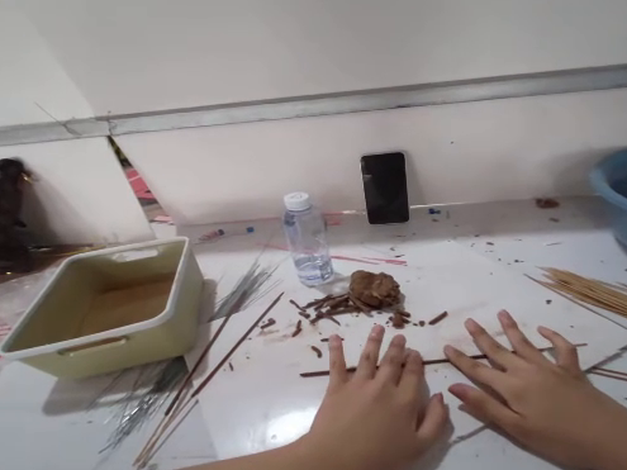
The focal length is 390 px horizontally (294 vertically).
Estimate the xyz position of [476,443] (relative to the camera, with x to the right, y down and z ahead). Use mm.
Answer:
(145, 247, 315)

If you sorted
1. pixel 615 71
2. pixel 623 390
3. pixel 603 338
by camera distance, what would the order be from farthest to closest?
pixel 615 71 > pixel 603 338 > pixel 623 390

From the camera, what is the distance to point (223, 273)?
0.685 meters

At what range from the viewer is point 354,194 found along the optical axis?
0.808 metres

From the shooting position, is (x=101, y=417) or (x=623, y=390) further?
(x=101, y=417)

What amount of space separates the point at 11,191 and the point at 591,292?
99.7 centimetres

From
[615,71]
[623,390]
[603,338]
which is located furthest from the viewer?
[615,71]

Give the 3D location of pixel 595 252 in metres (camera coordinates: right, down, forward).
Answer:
(0.427, 0.035, 0.565)

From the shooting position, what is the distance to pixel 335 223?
784mm

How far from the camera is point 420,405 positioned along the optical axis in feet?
1.078

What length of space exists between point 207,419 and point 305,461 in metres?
0.148

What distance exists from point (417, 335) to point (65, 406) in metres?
0.426

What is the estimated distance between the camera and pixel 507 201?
2.480 ft

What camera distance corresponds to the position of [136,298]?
1.958 feet

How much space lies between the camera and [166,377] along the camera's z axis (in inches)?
18.03

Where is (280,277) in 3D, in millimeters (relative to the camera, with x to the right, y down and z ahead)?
(-52, 93, 628)

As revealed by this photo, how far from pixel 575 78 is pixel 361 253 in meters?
0.453

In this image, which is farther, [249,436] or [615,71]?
[615,71]

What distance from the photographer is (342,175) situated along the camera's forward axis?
0.762m

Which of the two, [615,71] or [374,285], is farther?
[615,71]

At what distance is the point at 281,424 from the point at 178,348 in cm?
18.9

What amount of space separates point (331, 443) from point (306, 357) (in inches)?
6.26

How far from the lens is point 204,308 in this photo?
58.5 cm
